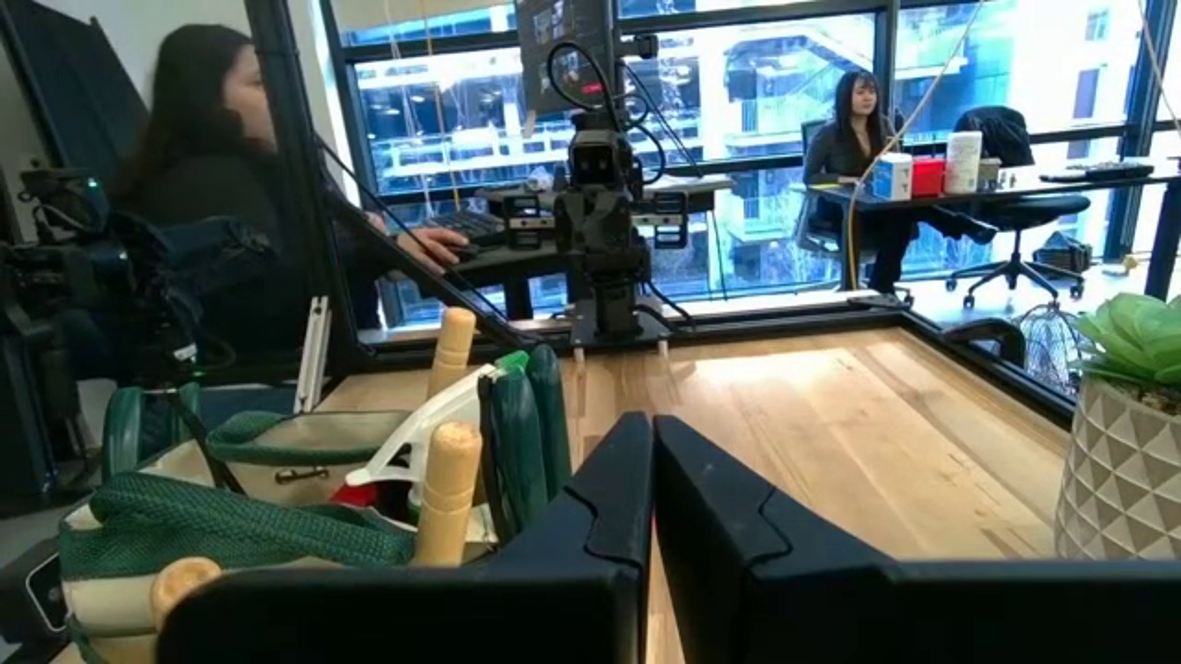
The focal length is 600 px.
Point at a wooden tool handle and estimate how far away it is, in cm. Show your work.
Position in the image: (453, 462)
Edge pixels: (422, 491), (472, 499)
Span in pixels = √((472 - 422)² + (499 - 491)²) = 51 px
True span ≈ 1.8 cm
Distance from the camera = focal length × true span / span in pixels = 600 × 1.8 / 51 = 21.2 cm
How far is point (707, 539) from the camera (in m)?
0.069
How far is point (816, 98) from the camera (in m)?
3.382
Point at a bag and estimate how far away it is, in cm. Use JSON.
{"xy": [154, 519], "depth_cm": 22.6}
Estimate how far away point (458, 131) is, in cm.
342.0
